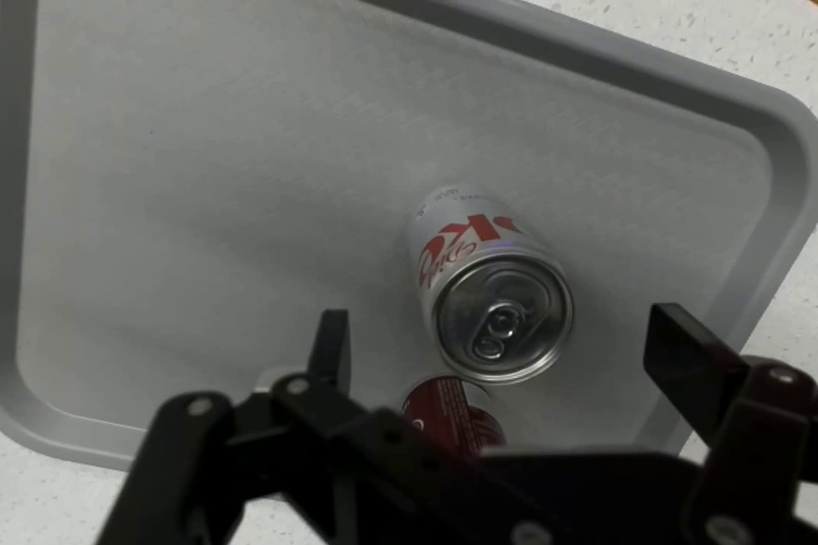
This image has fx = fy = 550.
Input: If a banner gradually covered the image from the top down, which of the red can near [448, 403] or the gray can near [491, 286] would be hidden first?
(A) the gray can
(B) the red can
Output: (A) the gray can
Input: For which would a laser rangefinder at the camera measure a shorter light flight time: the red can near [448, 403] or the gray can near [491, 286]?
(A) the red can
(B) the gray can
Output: (B) the gray can
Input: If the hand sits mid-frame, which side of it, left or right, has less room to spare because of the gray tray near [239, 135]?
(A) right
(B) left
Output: (B) left
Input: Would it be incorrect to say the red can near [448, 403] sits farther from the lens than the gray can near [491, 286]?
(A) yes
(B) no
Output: (B) no
